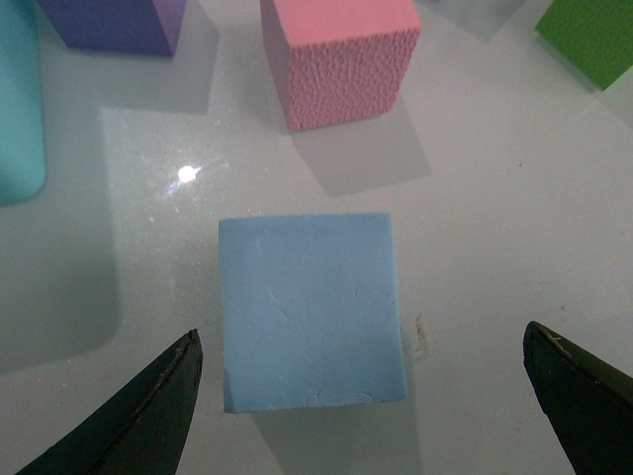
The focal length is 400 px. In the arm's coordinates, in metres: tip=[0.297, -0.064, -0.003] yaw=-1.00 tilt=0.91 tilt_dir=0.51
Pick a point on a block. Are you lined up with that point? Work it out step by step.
Block: at (311, 308)
Spot straight below the gripper: (338, 338)
Offset right in the image ~ -0.008 m
Offset up in the image ~ 0.009 m
Image right, in the arm's axes = (cos(yaw), sin(yaw)) = (cos(-1.00), sin(-1.00)) = (0.540, -0.841)
Image up, in the arm's axes = (-sin(yaw), cos(yaw)) = (0.841, 0.540)
Move = offset right * image right + offset up * image up = -0.008 * (0.540, -0.841) + 0.009 * (0.841, 0.540) = (0.003, 0.012) m
New position = tip + move = (0.297, -0.064) + (0.003, 0.012) = (0.300, -0.052) m
Distance to move = sqrt(0.003**2 + 0.012**2) = 0.012 m
Lined up (within 0.02 m)? 0.012 < 0.02, so yes
